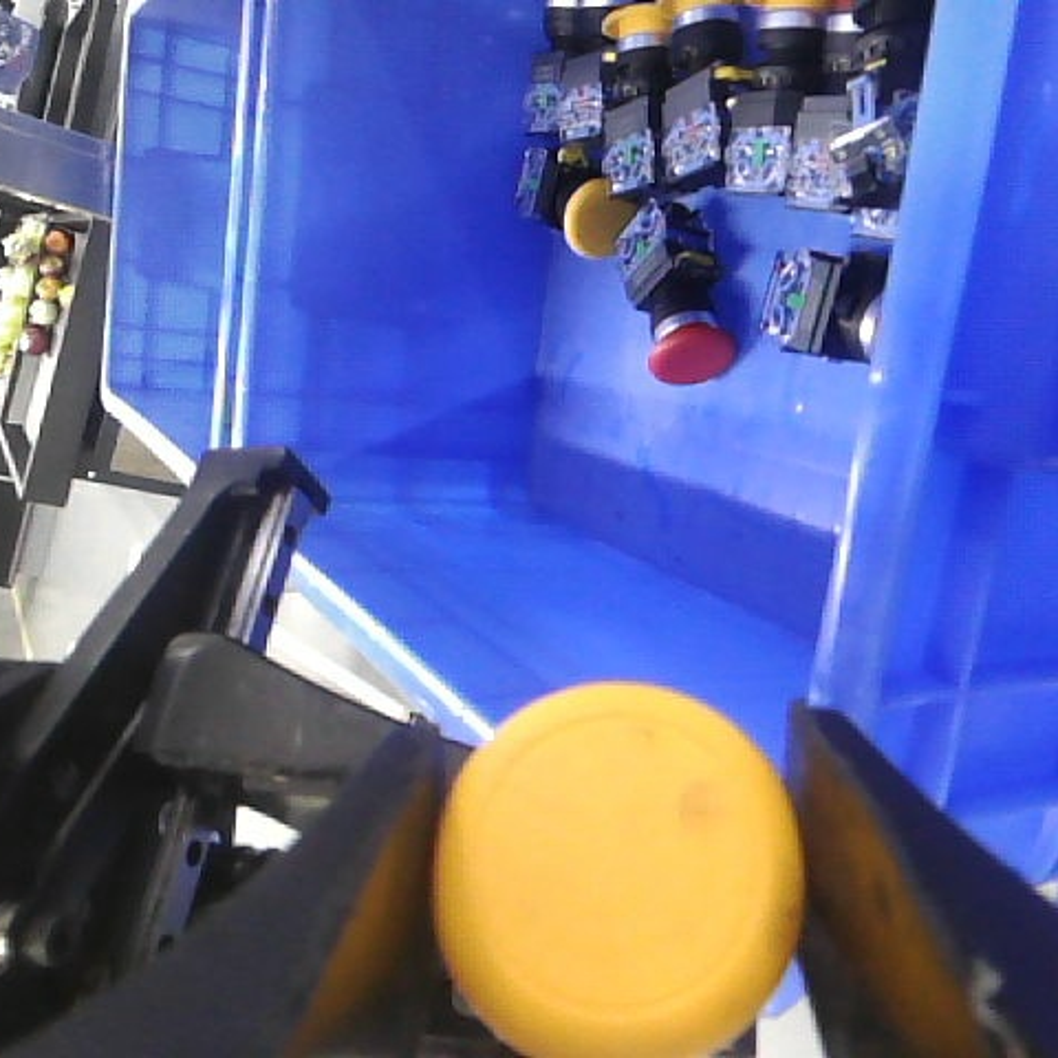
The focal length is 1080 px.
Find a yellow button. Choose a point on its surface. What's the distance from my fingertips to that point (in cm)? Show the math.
Where the fingertips would meet: pixel (616, 800), depth ≈ 11.7 cm
Yellow button: pixel (618, 858), depth ≈ 9.7 cm
Forward = object depth − fingertip depth = 9.7 − 11.7 = -2.0 cm
Right of the fingertips ≈ 0.0 cm
Down from the fingertips ≈ 0.0 cm
Distance = √(forward² + right² + down²) = √((-2.0)² + 0.0² + 0.0²) = 2.0 cm
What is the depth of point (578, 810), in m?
0.099
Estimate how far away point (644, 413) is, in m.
0.502
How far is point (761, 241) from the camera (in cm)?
42.8
